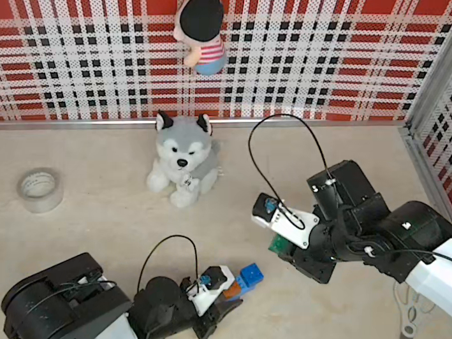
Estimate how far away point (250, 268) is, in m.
0.855
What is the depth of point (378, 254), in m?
0.515
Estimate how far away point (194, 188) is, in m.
1.029
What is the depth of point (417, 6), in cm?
102.3
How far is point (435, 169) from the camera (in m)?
1.200
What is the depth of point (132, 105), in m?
1.268
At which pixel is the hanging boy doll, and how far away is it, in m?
(199, 20), 0.944 m
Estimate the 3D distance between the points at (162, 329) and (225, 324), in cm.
14.2
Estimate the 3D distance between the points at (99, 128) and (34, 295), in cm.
81.4
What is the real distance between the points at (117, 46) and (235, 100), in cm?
35.6
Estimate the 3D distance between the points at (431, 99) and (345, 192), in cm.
78.3
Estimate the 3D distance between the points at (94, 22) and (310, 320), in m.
0.782
